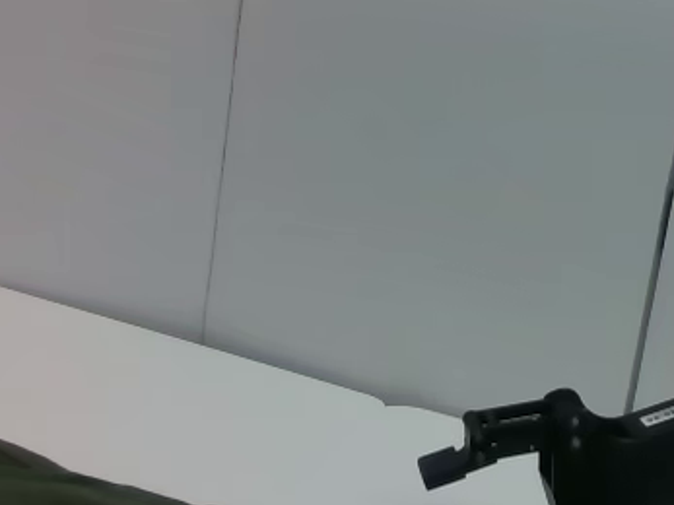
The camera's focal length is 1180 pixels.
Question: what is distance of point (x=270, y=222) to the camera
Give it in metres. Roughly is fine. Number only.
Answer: 0.99

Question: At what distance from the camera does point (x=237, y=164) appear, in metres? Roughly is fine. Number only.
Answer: 1.00

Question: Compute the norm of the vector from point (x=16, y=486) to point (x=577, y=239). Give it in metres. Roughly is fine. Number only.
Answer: 0.43

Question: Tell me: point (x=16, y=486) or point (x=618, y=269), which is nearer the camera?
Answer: point (x=16, y=486)

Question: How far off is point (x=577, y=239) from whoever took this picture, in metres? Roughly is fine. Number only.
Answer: 0.86

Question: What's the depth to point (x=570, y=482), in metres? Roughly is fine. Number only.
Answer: 0.53

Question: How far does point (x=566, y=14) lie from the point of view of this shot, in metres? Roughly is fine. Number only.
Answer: 0.86

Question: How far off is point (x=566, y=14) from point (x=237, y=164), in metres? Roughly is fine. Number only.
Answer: 0.30

